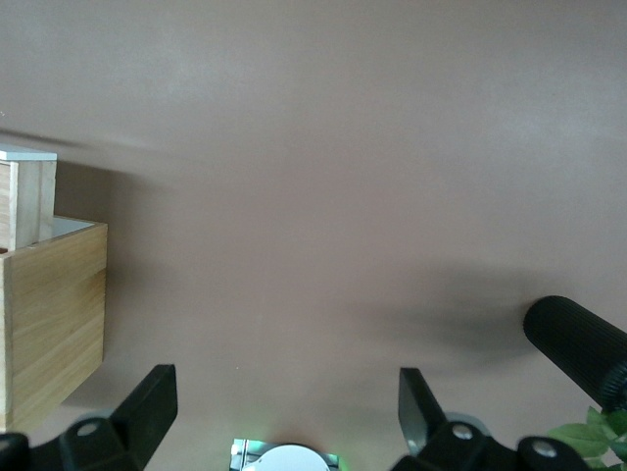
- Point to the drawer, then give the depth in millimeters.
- column 24, row 196, 439 millimetres
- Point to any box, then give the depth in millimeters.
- column 49, row 314, 501 millimetres
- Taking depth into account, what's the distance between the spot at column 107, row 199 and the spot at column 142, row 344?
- 255 millimetres.
